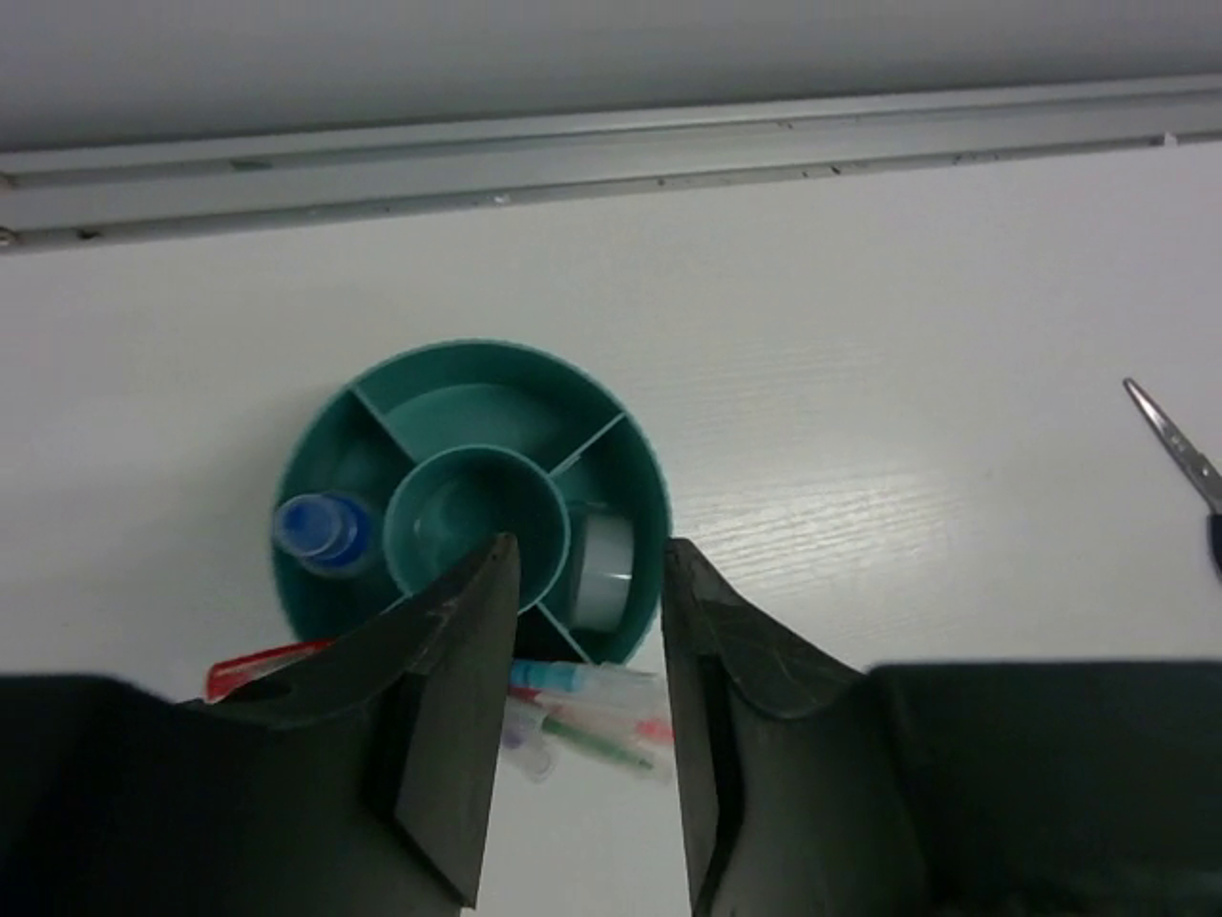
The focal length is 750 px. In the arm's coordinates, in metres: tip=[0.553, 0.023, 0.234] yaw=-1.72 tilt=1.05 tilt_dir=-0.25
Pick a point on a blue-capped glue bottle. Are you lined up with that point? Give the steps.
Blue-capped glue bottle: at (321, 532)
Going straight down, the gripper lands at: (544, 565)
Offset right in the image: about -0.066 m
Offset up in the image: about 0.008 m
Image right, in the arm's axes = (cos(yaw), sin(yaw)) = (cos(-1.72), sin(-1.72)) = (-0.149, -0.989)
Image up, in the arm's axes = (-sin(yaw), cos(yaw)) = (0.989, -0.149)
Move = offset right * image right + offset up * image up = -0.066 * (-0.149, -0.989) + 0.008 * (0.989, -0.149) = (0.018, 0.064) m
Target = tip + move = (0.553, 0.023) + (0.018, 0.064) = (0.571, 0.087) m
Length of the move = sqrt(0.018^2 + 0.064^2) = 0.066 m
Lined up (within 0.02 m)? 0.066 >= 0.02, so no
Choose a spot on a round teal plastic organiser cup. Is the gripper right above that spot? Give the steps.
Round teal plastic organiser cup: at (478, 363)
Going straight down, the gripper lands at: (544, 565)
Offset right in the image: about -0.025 m
Offset up in the image: about 0.084 m
Image right, in the arm's axes = (cos(yaw), sin(yaw)) = (cos(-1.72), sin(-1.72)) = (-0.149, -0.989)
Image up, in the arm's axes = (-sin(yaw), cos(yaw)) = (0.989, -0.149)
Move = offset right * image right + offset up * image up = -0.025 * (-0.149, -0.989) + 0.084 * (0.989, -0.149) = (0.087, 0.012) m
Target = tip + move = (0.553, 0.023) + (0.087, 0.012) = (0.640, 0.035) m
Length of the move = sqrt(0.087^2 + 0.012^2) = 0.088 m
Lined up (within 0.02 m)? 0.088 >= 0.02, so no
